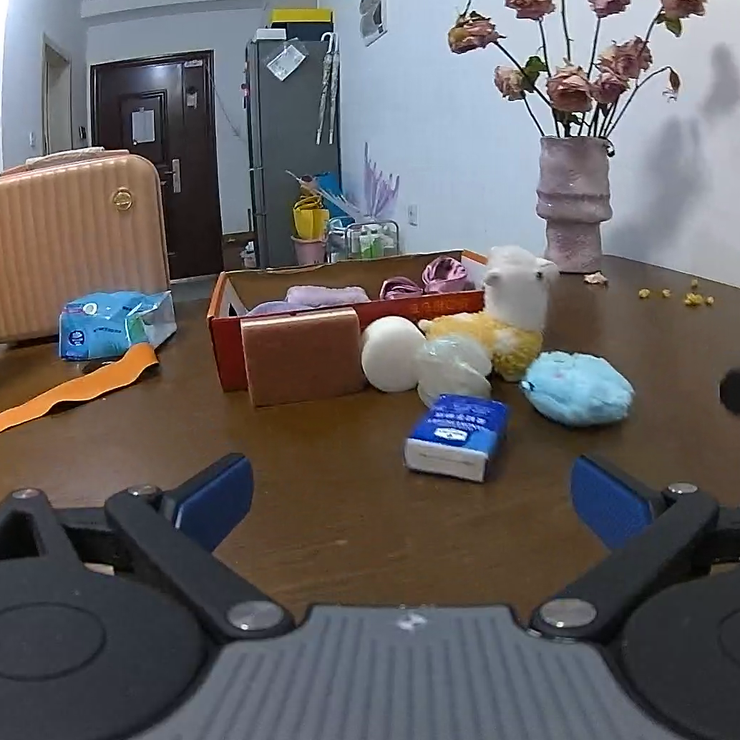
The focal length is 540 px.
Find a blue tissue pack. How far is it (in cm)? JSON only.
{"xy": [456, 438], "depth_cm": 32.5}
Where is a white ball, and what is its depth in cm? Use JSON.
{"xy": [392, 351], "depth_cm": 43.7}
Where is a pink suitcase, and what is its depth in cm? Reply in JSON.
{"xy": [66, 251], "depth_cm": 58.9}
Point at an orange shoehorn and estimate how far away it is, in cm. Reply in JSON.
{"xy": [59, 395], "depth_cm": 43.7}
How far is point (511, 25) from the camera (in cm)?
128.9
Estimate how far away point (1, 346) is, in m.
0.600
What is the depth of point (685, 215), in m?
0.885
